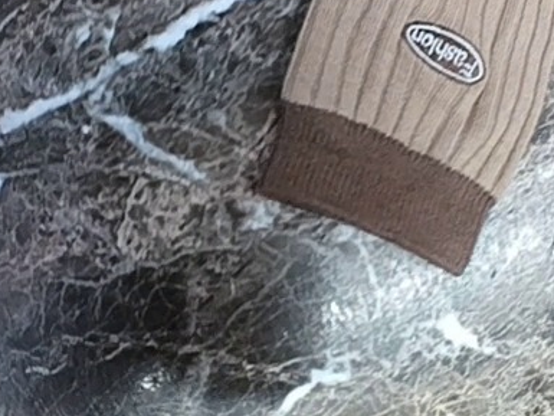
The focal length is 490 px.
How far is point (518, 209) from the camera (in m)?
0.140
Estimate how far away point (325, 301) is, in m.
0.142
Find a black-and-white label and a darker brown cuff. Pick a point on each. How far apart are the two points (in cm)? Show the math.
Black-and-white label: at (446, 51), depth ≈ 13.6 cm
Darker brown cuff: at (379, 182), depth ≈ 13.9 cm
Difference in the image plane ≈ 4.6 cm
Depth difference = 13.9 − 13.6 = 0.3 cm
Straight-line distance = √(difference in the image plane² + depth difference²) = √(4.6² + 0.3²) = 4.6 cm
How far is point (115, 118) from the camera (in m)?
0.138
